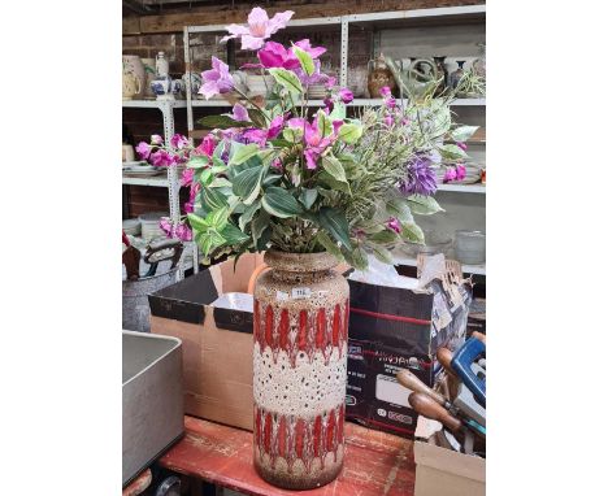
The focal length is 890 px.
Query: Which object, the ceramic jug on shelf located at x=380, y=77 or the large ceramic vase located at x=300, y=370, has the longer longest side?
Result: large ceramic vase
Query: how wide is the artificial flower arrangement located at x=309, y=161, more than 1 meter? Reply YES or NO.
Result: NO
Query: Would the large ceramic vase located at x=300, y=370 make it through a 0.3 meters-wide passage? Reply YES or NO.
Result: YES
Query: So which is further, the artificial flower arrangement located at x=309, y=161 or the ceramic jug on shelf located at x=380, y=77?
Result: ceramic jug on shelf
